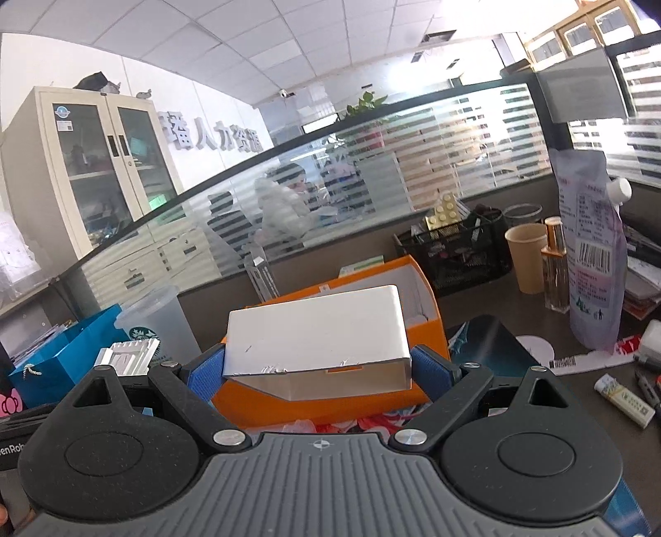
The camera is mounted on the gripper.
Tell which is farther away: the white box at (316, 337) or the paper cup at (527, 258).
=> the paper cup
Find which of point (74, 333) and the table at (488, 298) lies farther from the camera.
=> point (74, 333)
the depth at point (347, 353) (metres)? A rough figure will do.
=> 0.11 m
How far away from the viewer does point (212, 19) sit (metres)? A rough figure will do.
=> 1.76 m
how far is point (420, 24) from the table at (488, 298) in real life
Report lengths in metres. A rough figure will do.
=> 4.36 m
